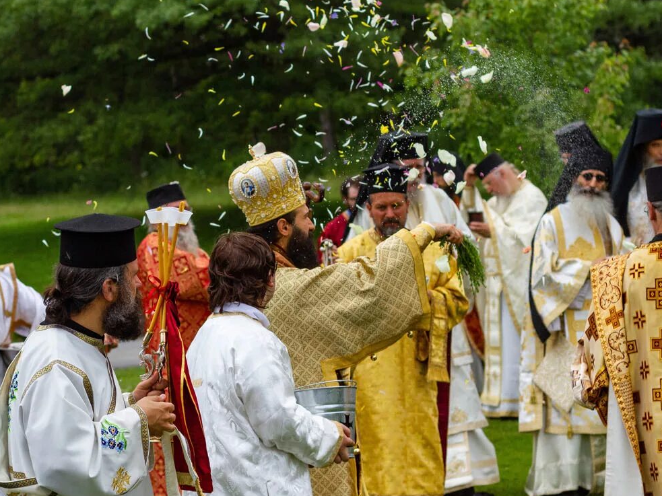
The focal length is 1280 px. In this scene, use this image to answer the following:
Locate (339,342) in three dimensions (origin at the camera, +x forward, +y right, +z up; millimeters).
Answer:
(5560, 35, -411)

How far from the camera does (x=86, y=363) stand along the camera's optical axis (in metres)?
4.08

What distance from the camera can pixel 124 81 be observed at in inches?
915

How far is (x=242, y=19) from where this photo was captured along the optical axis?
20043 mm

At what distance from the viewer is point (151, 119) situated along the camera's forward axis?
21129 mm

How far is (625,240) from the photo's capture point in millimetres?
8668

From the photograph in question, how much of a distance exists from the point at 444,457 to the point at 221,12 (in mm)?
12006

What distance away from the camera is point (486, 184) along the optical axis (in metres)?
11.6

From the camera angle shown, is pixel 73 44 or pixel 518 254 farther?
pixel 73 44

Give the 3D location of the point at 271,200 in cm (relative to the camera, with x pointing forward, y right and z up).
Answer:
(558, -26, 21)

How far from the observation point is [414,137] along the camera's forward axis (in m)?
7.20

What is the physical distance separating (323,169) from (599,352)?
10.3 feet

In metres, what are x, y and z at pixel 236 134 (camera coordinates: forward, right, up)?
(20.16, -1.49, 1.78)

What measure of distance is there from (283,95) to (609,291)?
1382 centimetres

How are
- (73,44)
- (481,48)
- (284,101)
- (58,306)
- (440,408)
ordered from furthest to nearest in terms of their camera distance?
1. (73,44)
2. (284,101)
3. (440,408)
4. (481,48)
5. (58,306)

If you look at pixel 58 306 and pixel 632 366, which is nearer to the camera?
pixel 58 306

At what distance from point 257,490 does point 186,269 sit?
3971 millimetres

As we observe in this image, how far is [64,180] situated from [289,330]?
2737cm

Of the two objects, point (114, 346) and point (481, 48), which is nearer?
point (114, 346)

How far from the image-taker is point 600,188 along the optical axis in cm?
867

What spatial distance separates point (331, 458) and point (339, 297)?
39.4 inches

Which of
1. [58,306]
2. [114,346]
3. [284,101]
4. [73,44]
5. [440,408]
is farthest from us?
[73,44]

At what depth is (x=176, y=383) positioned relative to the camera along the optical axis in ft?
14.2
